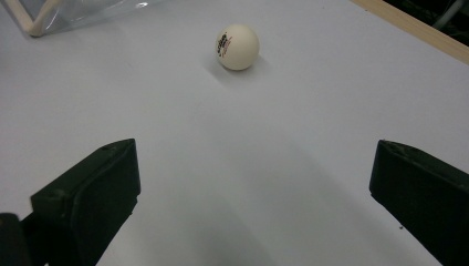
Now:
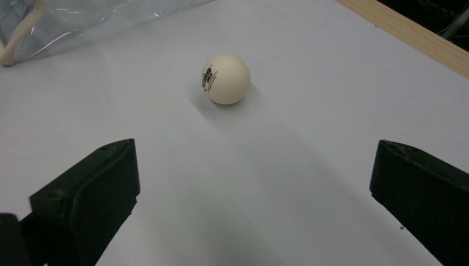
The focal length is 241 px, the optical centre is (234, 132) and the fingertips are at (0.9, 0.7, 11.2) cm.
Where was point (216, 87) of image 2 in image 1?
[230, 52]
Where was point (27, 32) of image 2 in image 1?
[52, 8]
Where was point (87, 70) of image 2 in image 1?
[110, 41]
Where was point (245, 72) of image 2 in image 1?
[255, 40]
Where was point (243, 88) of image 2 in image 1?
[253, 55]
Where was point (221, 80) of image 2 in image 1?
[234, 46]
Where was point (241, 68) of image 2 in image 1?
[252, 36]
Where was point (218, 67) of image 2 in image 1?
[232, 33]
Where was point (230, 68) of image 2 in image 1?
[242, 35]
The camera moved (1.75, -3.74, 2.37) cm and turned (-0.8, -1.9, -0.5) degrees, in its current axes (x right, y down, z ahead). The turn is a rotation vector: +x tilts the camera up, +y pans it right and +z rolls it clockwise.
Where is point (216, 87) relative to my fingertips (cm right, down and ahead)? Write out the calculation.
Same point in image 1: (230, 52)
Lens distortion: small
With the camera's turn undone = (230, 52) rotated by (0.8, 1.9, 0.5) degrees = (239, 48)
Disparity in y = 48 - 87 = -39 px
Pixels from centre = 48 - 132 = -84 px
Depth = (focal length * move down - pixels from centre * move ahead) / disparity = (241 * (-3.74) - (-84) * 2.37) / (-39) = (-901.34 - (-199.08)) / (-39) = -702.26 / (-39) = 18.0 cm
Right of the camera = (x - centre x) * depth / focal length = (216 - 234) * 18.0 / 241 = -1.3 cm
Down from the camera = (y - centre y) * depth / focal length = (87 - 132) * 18.0 / 241 = -3.4 cm
Offset = (right, down, depth) - fingertips = (-1.3, -3.4, 18.0) - (0.9, 0.7, 11.2) = (-2.2, -4.1, 6.8) cm
Is that point where the fingertips would close? no
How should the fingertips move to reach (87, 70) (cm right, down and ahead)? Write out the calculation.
Same point in image 1: (110, 41)
Lens distortion: small
With the camera's turn undone = (110, 41) rotated by (0.8, 1.9, 0.5) degrees = (120, 38)
Disparity in x = 120 - 87 = 33 px
Pixels from centre = 120 - 234 = -114 px
Depth = (focal length * move right - pixels from centre * move ahead) / disparity = (241 * 1.75 - (-114) * 2.37) / 33 = (421.75 - (-270.18)) / 33 = 691.93 / 33 = 21.0 cm
Right of the camera = (x - centre x) * depth / focal length = (87 - 234) * 21.0 / 241 = -12.8 cm
Down from the camera = (y - centre y) * depth / focal length = (70 - 132) * 21.0 / 241 = -5.4 cm
Offset = (right, down, depth) - fingertips = (-12.8, -5.4, 21.0) - (0.9, 0.7, 11.2) = (-13.7, -6.1, 9.8) cm
Is that point where the fingertips would close? no
